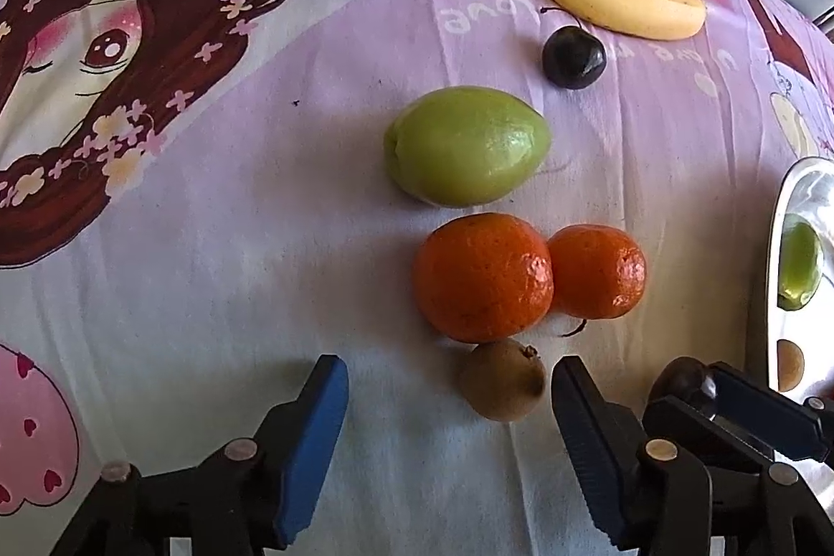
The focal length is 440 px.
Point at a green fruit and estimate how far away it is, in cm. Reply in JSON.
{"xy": [467, 144], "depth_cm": 12.3}
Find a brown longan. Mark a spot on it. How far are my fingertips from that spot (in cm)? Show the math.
Where the fingertips would meet: at (445, 367), depth ~ 13.1 cm
Brown longan: at (503, 388), depth ~ 11.9 cm
Ahead = object depth - fingertip depth = 11.9 - 13.1 = -1.2 cm
Right of the fingertips ~ 1.6 cm
Down from the fingertips ~ 0.3 cm
Straight-line distance = sqrt(ahead**2 + right**2 + down**2) = sqrt((-1.2)**2 + 1.6**2 + 0.3**2) = 2.0 cm
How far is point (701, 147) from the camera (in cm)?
19.4
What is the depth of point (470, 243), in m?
0.117
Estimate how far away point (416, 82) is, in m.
0.157
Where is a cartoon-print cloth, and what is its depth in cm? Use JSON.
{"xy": [126, 191], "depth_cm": 11.9}
